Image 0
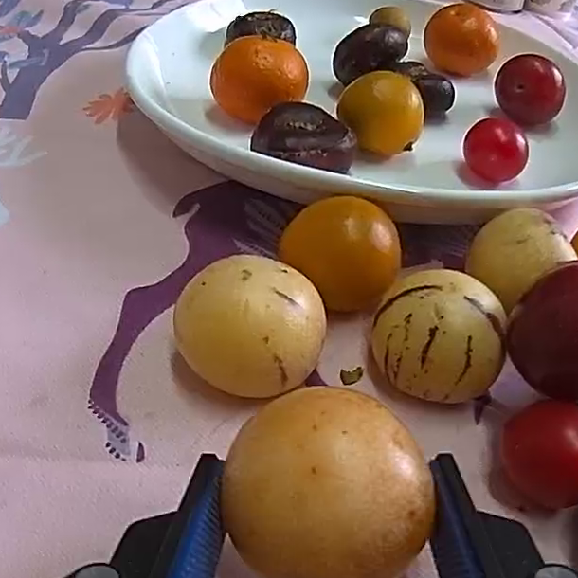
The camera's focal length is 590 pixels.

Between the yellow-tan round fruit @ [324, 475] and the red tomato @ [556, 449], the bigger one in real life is the yellow-tan round fruit.
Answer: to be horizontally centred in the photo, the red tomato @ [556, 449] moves left.
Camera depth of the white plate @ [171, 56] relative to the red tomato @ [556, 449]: farther.
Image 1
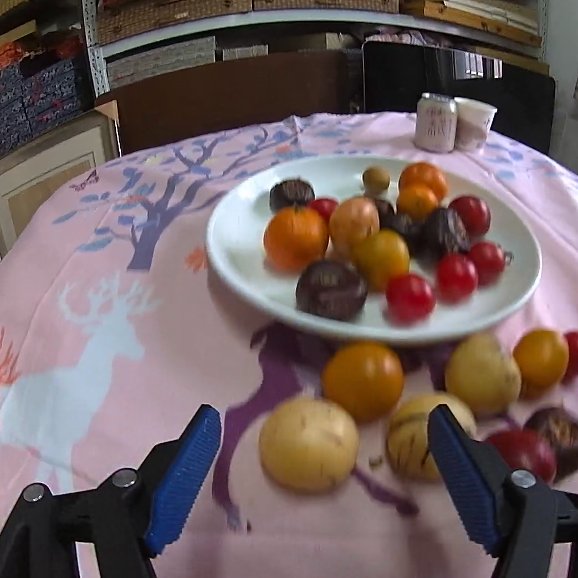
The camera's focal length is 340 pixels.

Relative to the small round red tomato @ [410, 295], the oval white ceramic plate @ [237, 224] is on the left in the image.
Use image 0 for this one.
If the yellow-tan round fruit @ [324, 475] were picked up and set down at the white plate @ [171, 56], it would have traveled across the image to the left.
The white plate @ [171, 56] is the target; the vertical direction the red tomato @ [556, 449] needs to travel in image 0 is up.
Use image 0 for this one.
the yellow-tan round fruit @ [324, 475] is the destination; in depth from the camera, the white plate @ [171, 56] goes closer
